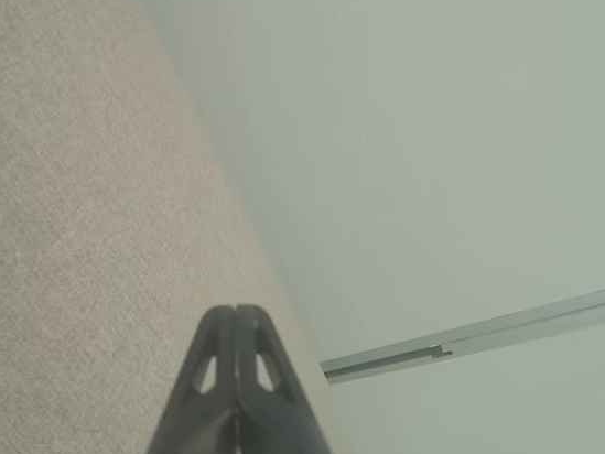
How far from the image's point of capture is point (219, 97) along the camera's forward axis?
747mm

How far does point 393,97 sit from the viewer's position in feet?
2.442

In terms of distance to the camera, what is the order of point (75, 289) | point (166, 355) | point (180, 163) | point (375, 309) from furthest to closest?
point (375, 309) → point (180, 163) → point (166, 355) → point (75, 289)

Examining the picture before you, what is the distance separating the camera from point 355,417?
3.405 ft

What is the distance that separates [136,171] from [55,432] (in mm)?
152

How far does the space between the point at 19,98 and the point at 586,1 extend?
0.667 metres

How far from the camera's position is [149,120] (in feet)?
1.100

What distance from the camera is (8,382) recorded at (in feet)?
0.575

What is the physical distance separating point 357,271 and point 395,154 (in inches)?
8.00

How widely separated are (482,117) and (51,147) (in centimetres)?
63.8

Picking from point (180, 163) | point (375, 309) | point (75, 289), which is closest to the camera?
point (75, 289)

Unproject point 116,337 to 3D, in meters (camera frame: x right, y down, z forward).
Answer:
(-0.083, 0.050, 0.234)

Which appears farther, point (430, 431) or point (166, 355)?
point (430, 431)

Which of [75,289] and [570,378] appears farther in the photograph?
[570,378]

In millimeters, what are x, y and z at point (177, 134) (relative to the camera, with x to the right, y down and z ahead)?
(-88, -64, 376)

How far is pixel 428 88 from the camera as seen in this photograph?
2.417 ft

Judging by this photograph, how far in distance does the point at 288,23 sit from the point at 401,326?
0.520m

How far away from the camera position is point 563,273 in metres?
0.875

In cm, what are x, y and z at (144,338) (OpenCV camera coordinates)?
(-7.6, 5.4, 25.4)

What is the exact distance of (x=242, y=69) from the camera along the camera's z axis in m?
0.729

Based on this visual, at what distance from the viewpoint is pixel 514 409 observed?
1.014 metres

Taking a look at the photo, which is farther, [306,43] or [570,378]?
[570,378]

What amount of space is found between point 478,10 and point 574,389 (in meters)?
0.674
